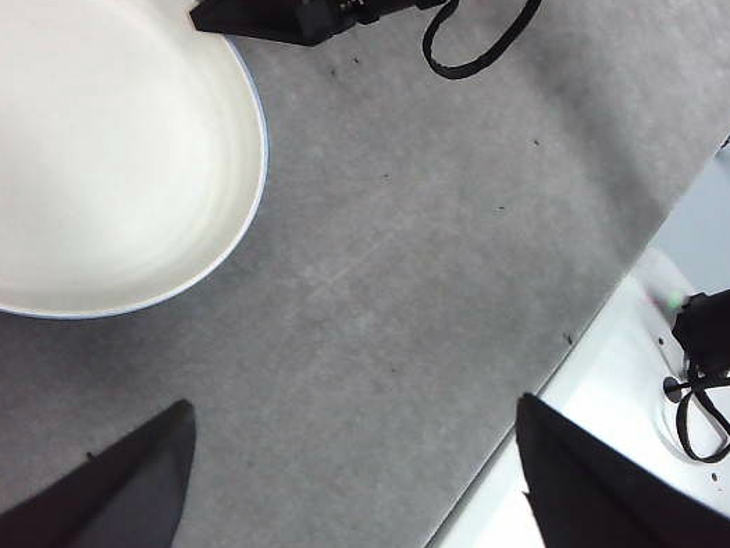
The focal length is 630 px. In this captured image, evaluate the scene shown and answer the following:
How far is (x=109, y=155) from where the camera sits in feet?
0.997

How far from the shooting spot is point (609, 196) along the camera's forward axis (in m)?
0.530

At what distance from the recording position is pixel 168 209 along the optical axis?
312mm

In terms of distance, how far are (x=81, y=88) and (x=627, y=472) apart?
0.300 metres

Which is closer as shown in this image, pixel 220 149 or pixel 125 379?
pixel 125 379

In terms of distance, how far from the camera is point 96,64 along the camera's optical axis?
1.021 ft

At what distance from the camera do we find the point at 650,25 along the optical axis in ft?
2.148

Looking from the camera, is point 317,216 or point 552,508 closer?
point 552,508

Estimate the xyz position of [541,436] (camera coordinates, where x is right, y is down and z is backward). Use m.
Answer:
(0.029, 0.027, -0.106)

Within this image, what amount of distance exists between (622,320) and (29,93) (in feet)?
1.374

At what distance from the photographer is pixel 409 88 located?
1.483 feet

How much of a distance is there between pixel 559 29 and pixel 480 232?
24.8 cm

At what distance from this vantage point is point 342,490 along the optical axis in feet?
1.100

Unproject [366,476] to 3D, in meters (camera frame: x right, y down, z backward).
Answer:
(0.001, 0.110, -0.344)

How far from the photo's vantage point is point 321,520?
325 mm

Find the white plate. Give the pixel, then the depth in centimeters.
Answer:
[56, 124], 29.4 centimeters

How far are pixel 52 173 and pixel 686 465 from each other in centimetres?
45.9

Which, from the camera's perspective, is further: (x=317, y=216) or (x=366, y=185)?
(x=366, y=185)
